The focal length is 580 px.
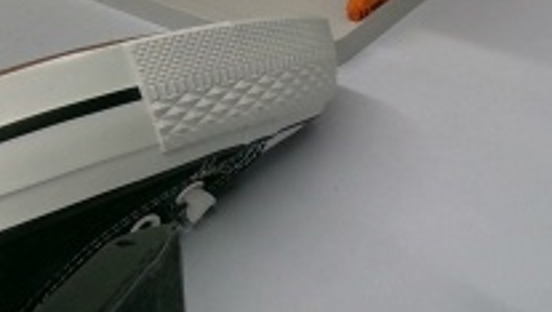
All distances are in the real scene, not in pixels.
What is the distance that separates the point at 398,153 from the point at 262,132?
0.182ft

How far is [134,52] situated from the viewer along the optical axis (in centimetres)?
13.9

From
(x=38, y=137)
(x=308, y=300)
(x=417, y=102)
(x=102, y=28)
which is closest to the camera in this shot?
(x=38, y=137)

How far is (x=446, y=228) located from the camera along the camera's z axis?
0.17 meters

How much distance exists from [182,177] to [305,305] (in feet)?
0.16

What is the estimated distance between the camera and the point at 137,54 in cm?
13.9

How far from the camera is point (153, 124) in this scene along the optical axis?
0.14 meters

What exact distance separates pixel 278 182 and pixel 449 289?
0.07m

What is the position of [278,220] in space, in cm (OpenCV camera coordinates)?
(0.1, 2.0, 18.1)

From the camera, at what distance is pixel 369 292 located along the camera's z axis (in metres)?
0.15

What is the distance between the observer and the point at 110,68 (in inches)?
5.38

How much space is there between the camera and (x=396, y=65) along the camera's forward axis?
237 millimetres

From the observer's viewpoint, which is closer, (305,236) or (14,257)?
(14,257)

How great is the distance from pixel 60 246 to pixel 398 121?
0.12 meters

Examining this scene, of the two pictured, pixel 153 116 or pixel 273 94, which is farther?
pixel 273 94

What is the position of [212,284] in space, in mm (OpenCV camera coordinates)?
(-18, 37, 165)

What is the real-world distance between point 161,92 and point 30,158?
0.03 m

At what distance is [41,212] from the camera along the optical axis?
130 millimetres

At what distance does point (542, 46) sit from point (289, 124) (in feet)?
0.42

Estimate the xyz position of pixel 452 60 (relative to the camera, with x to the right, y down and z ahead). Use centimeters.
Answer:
(7.2, -3.9, 23.5)

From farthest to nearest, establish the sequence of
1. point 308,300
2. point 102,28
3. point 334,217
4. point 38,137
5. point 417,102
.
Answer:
point 102,28 > point 417,102 > point 334,217 > point 308,300 > point 38,137

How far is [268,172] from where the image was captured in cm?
19.8

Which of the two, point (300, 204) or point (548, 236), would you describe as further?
point (300, 204)
